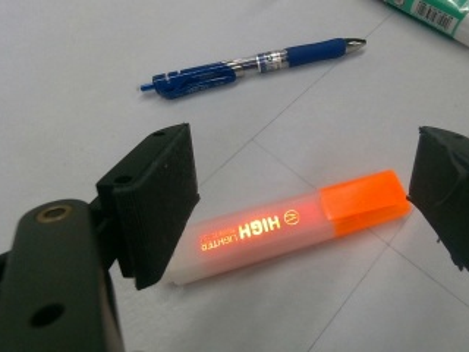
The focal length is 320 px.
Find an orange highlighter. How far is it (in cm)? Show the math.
Position in the image: (236, 239)
Edge pixels: (276, 203), (290, 251)
Apparent size = sqrt((290 - 276)^2 + (251 - 203)^2) = 50 px
Real size ≈ 2.3 cm
Depth = focal length * real size / apparent size = 320 * 2.3 / 50 = 14.7 cm
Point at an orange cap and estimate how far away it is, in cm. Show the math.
Position in the image: (364, 201)
Edge pixels: (357, 178), (372, 225)
Apparent size = sqrt((372 - 357)^2 + (225 - 178)^2) = 49 px
Real size ≈ 2.3 cm
Depth = focal length * real size / apparent size = 320 * 2.3 / 49 = 15.0 cm
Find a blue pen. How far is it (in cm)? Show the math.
Position in the image: (173, 84)
Edge pixels: (146, 90), (362, 46)
Apparent size = sqrt((362 - 146)^2 + (90 - 46)^2) = 220 px
Real size ≈ 14.3 cm
Depth = focal length * real size / apparent size = 320 * 14.3 / 220 = 20.8 cm
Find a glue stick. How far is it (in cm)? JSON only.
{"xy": [462, 18], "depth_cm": 19.9}
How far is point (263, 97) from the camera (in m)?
0.198
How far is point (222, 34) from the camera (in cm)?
22.6
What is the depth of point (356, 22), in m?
0.229
